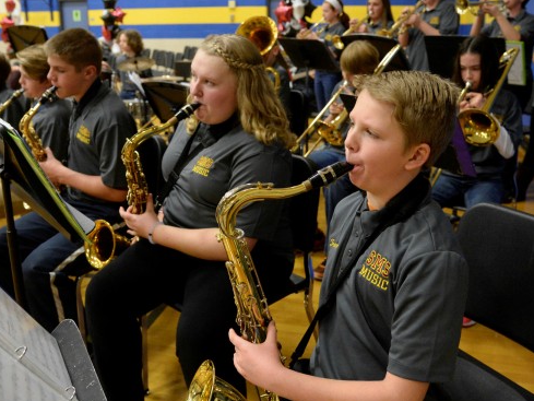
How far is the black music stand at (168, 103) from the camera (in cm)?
356.6
